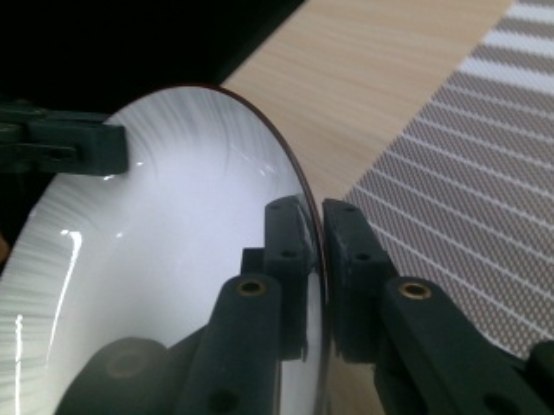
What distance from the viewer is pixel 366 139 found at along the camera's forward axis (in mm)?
209

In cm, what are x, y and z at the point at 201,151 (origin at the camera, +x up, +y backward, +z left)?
(2.5, -16.5, 3.3)

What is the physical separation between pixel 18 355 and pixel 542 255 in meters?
0.225

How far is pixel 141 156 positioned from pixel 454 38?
0.624ft

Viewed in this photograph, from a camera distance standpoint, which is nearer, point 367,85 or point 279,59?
point 367,85

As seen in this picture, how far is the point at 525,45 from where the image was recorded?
19.7cm

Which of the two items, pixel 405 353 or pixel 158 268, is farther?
pixel 158 268

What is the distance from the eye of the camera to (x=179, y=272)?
17.0cm

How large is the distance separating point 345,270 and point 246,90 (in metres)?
0.229

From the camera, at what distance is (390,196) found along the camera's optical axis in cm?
18.4

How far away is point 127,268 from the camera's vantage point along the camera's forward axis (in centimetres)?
17.9

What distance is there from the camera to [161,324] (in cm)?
16.9

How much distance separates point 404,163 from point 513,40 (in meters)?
0.094

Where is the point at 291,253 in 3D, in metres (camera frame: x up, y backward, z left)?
(-0.010, -0.080, -0.003)

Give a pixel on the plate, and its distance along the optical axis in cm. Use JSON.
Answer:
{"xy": [161, 260], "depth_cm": 17.4}

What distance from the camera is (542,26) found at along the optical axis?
19.8cm

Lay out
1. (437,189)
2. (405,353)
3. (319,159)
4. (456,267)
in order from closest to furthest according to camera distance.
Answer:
(405,353) → (456,267) → (437,189) → (319,159)

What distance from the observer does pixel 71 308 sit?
0.586 ft
